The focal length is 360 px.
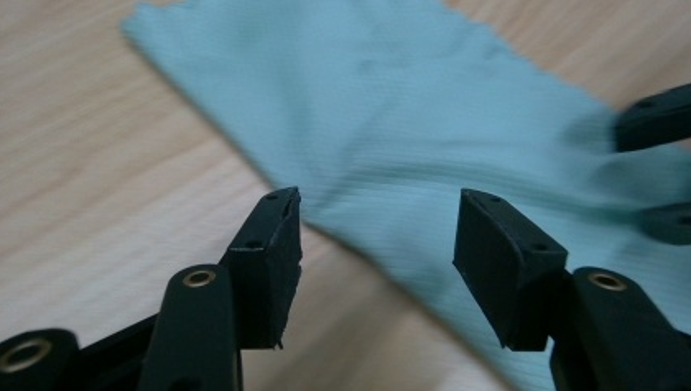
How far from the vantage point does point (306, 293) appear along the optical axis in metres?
0.120

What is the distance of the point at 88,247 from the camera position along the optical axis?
0.121m

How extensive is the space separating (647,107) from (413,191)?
0.285 feet

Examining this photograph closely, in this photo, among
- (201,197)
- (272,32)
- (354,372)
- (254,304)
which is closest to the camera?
(254,304)

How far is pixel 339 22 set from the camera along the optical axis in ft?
0.572

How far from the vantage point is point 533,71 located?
171 mm

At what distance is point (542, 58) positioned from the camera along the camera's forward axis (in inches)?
6.90

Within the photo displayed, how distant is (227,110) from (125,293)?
0.254ft

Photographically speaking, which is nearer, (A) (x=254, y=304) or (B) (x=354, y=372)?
(A) (x=254, y=304)

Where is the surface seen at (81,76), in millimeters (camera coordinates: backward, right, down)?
(-150, -112, -51)

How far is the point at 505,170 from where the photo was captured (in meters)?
0.133

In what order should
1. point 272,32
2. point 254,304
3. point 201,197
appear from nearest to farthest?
point 254,304 < point 201,197 < point 272,32

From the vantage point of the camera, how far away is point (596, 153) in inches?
5.97

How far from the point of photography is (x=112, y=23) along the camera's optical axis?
163 millimetres

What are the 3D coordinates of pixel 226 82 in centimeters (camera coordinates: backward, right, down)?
(-15.3, -5.1, -4.9)

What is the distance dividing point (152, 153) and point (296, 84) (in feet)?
0.214

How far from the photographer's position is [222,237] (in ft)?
0.413

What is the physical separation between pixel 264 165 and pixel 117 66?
8.2cm

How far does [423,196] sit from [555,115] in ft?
0.255

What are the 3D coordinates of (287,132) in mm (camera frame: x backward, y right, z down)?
(-145, -24, -26)

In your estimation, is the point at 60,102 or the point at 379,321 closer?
the point at 379,321

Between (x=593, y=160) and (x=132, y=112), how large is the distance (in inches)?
7.56
